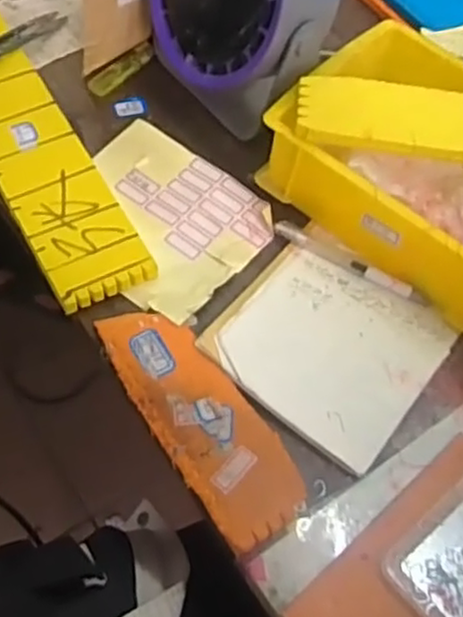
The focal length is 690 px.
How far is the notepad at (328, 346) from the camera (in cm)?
51.9
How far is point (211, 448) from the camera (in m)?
0.49
